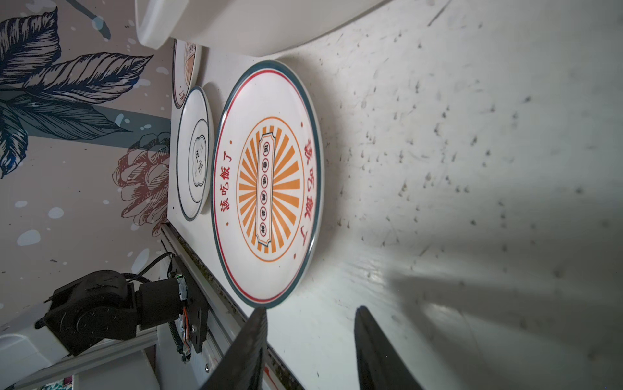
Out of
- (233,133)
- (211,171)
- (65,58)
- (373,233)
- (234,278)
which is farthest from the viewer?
(65,58)

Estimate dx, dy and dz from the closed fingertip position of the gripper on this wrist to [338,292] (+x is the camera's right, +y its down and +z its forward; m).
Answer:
(0.018, 0.005, 0.036)

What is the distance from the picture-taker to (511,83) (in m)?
0.073

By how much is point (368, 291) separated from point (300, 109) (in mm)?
106

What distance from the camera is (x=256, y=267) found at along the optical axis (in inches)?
7.37

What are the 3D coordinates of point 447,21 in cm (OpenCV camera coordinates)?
(5.5, -6.4, 8.7)

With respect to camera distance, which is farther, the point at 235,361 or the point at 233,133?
the point at 233,133

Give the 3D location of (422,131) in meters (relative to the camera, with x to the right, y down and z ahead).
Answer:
(0.049, -0.024, 0.095)

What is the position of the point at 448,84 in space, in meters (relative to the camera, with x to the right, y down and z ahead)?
(0.055, -0.040, 0.087)

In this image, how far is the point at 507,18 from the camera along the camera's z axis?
0.243ft

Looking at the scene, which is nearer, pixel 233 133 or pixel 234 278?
pixel 234 278

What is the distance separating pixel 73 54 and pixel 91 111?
11.0 cm

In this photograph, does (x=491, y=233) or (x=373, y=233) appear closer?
(x=491, y=233)

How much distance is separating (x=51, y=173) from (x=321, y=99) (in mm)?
655

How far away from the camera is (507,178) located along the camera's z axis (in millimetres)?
73

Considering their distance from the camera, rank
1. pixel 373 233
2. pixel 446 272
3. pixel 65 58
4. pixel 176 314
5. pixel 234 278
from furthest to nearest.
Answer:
1. pixel 65 58
2. pixel 176 314
3. pixel 234 278
4. pixel 373 233
5. pixel 446 272

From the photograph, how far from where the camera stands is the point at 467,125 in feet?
0.269

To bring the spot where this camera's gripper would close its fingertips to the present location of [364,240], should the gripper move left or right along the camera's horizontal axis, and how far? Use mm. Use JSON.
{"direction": "right", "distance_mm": 30}

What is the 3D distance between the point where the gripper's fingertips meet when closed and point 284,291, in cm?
4.9

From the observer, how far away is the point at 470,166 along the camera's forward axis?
0.267ft

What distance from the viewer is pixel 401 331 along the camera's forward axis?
10.1 cm

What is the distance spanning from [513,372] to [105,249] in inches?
29.44

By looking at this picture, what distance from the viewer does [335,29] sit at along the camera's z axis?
5.21 inches

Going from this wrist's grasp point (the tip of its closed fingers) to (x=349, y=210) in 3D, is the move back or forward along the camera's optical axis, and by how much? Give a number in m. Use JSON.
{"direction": "forward", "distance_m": 0.030}

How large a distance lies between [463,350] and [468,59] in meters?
0.102

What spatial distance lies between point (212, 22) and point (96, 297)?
0.340 m

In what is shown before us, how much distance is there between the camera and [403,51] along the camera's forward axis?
0.330 ft
